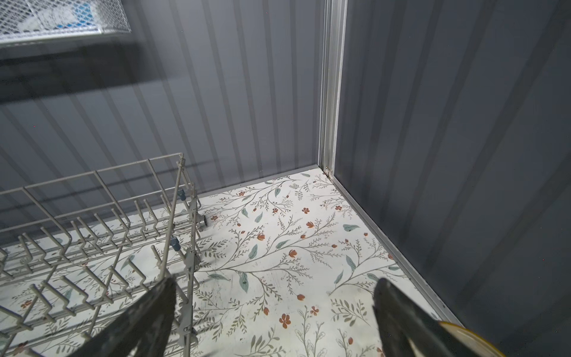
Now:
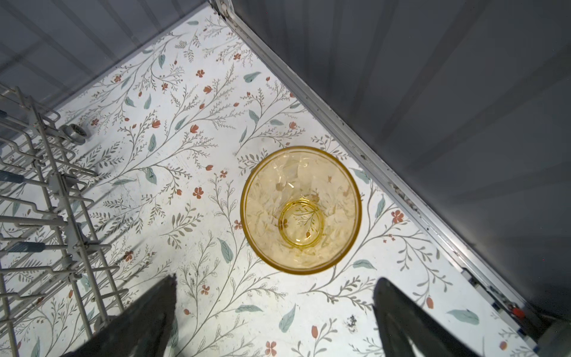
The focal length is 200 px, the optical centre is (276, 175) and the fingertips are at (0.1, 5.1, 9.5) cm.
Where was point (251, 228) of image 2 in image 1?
out of view
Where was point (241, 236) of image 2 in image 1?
out of view
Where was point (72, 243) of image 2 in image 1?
[184, 324]
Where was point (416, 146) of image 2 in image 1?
out of view
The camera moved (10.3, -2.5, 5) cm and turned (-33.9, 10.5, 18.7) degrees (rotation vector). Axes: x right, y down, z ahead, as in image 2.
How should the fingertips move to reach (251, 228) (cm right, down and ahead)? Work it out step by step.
Same point in image 1: out of view, so can't triangulate
Estimated depth ≈ 14.4 cm
Right of the camera ≈ -1.8 cm
Down from the camera ≈ 3.6 cm
Offset = (right, down, depth) - fingertips = (-1.8, 3.6, 14.4) - (0.1, 5.1, 9.5) = (-1.9, -1.5, 4.9) cm
If I closed now, would that point be between the fingertips? no
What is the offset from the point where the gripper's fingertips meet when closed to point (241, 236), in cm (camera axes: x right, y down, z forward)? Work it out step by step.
Same point in image 1: out of view, so can't triangulate
Estimated depth ≈ 27.3 cm
Right of the camera ≈ -4.8 cm
Down from the camera ≈ 7.8 cm
Offset = (right, down, depth) - fingertips = (-4.8, 7.8, 27.3) - (0.1, 5.1, 9.5) = (-4.9, 2.7, 17.8) cm
If I closed now, would that point be between the fingertips? no
